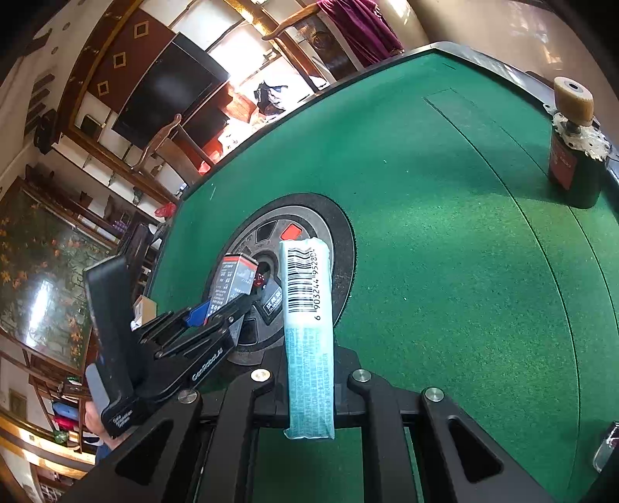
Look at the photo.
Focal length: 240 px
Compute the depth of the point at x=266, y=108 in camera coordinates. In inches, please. 61.1
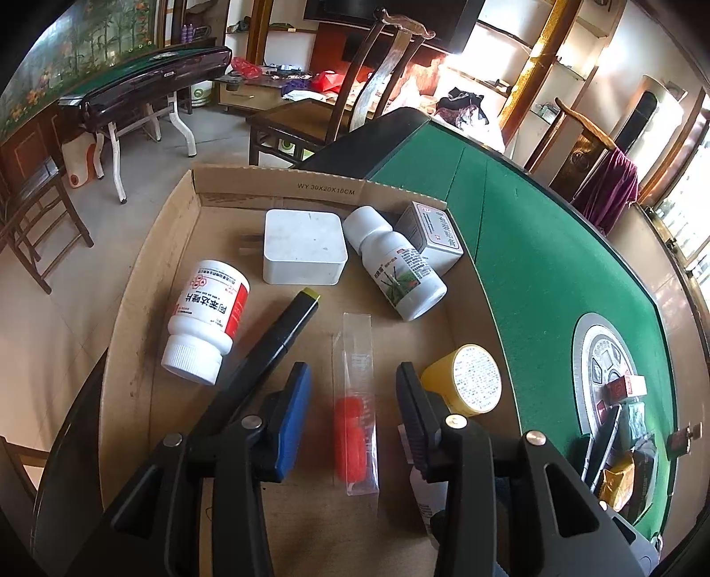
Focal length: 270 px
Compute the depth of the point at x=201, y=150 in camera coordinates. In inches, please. 57.1
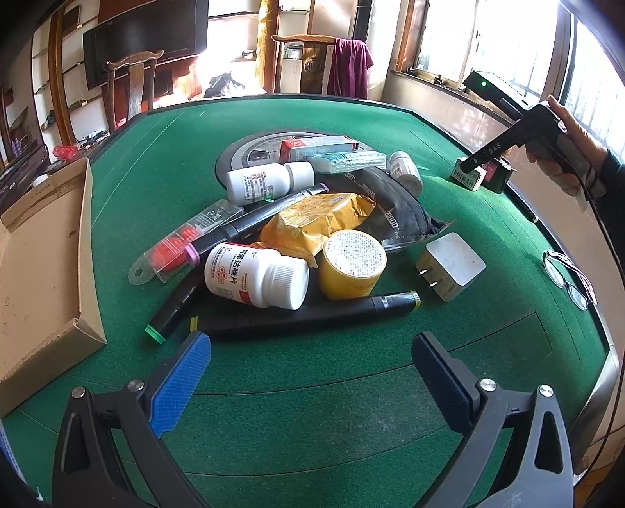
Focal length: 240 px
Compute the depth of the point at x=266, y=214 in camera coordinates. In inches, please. 6.9
